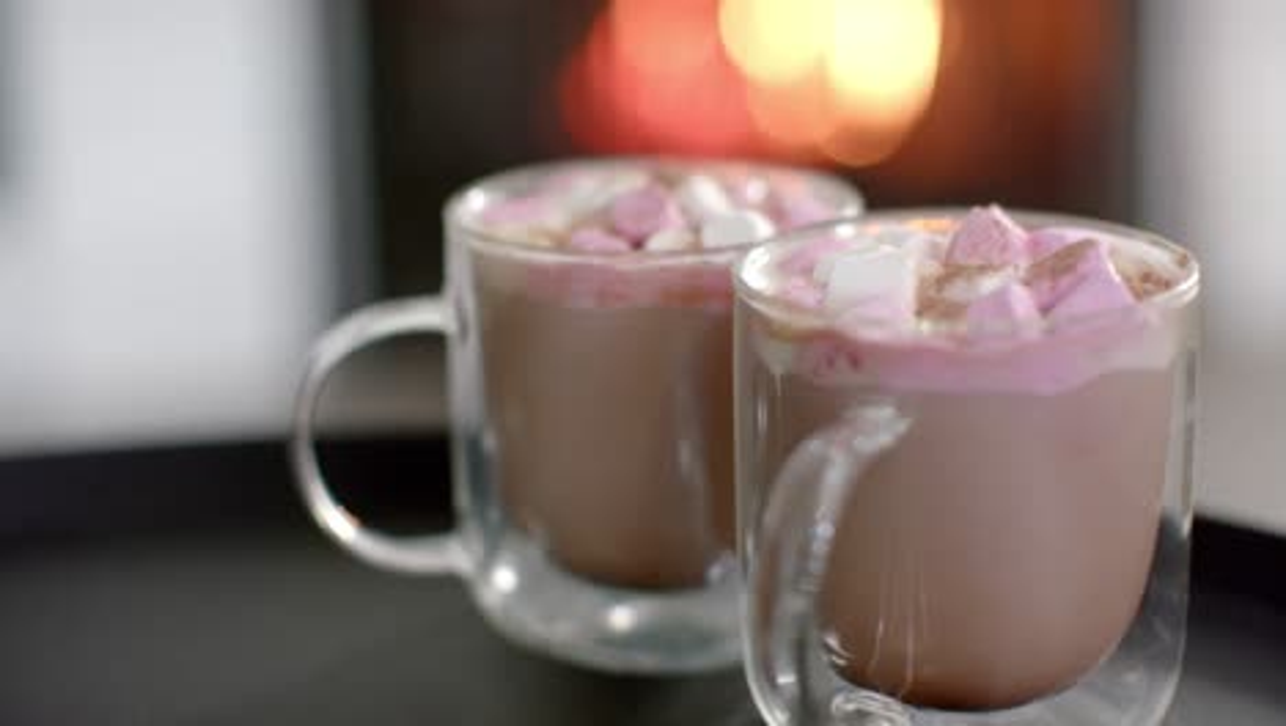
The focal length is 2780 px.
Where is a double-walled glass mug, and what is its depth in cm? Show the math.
Location: (589, 402)
Opposite edges: (545, 650), (627, 160)
Apparent span = √((627 − 545)² + (650 − 160)²) = 497 px
Actual span ≈ 10.1 cm
Distance from the camera = focal length × actual span / apparent span = 2780 × 10.1 / 497 = 56.5 cm
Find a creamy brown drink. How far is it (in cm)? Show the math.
Location: (982, 444)
Opposite edges: (949, 218), (1004, 708)
Apparent span = √((1004 − 949)² + (708 − 218)²) = 493 px
Actual span ≈ 8.6 cm
Distance from the camera = focal length × actual span / apparent span = 2780 × 8.6 / 493 = 48.5 cm
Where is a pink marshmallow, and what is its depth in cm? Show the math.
Location: (1067, 270)
Opposite edges: (1031, 290), (1106, 251)
Apparent span = √((1106 − 1031)² + (290 − 251)²) = 85 px
Actual span ≈ 1.5 cm
Distance from the camera = focal length × actual span / apparent span = 2780 × 1.5 / 85 = 49.1 cm
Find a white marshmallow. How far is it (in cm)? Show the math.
Location: (872, 281)
Opposite edges: (828, 281), (913, 281)
Apparent span = 913 − 828 = 85 px
Actual span ≈ 1.5 cm
Distance from the camera = focal length × actual span / apparent span = 2780 × 1.5 / 85 = 49.1 cm
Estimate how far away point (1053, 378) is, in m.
0.47
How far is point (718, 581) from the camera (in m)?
0.57
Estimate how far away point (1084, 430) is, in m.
0.48
